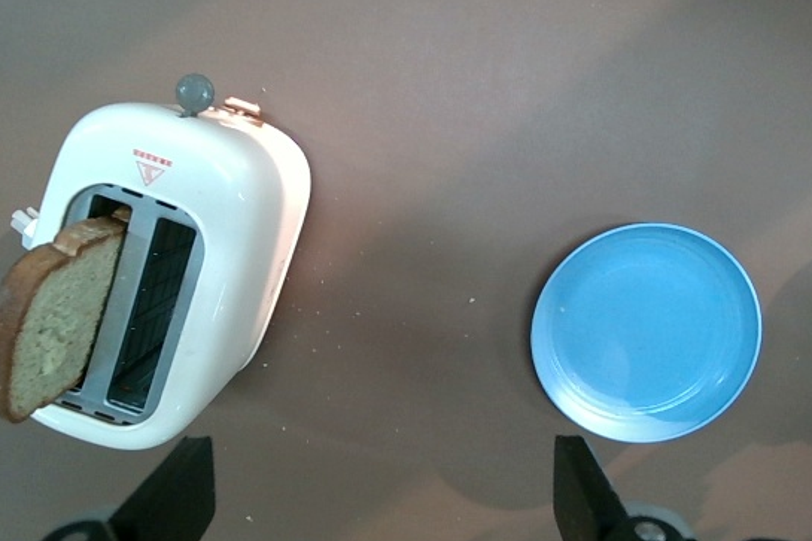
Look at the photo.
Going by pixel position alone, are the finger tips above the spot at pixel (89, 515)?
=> Yes.
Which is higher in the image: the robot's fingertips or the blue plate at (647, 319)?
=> The blue plate at (647, 319).
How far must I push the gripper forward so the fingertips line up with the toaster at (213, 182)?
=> ~18.8 cm.
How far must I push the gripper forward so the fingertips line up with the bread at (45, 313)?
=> ~14.1 cm.
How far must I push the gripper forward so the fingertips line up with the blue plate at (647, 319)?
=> ~35.2 cm.
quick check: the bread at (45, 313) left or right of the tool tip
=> Left.
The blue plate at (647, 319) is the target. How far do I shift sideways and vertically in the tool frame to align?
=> Right: 21.3 cm / down: 5.0 cm.
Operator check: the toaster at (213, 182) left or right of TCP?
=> Left.
